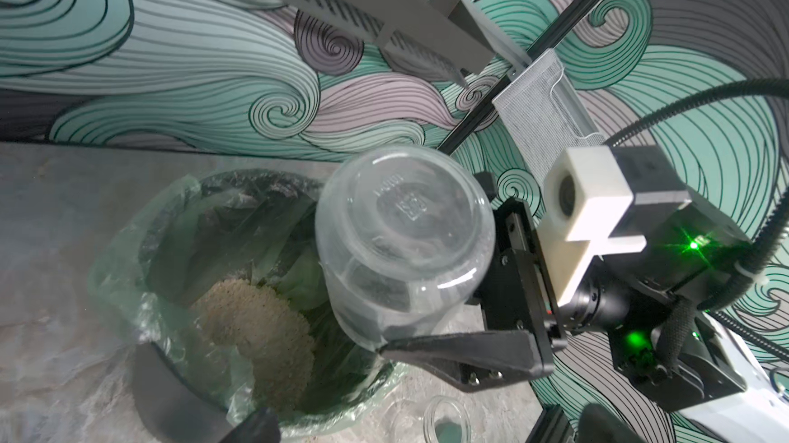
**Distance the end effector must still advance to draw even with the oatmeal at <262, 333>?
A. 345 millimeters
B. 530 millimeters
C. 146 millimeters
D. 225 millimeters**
D

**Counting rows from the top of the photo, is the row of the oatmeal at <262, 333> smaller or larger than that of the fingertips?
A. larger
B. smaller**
B

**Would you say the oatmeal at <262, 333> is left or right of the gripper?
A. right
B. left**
B

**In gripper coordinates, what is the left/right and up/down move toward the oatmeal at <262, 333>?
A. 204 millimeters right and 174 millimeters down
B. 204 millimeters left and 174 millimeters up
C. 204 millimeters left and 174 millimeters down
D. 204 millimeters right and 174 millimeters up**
C

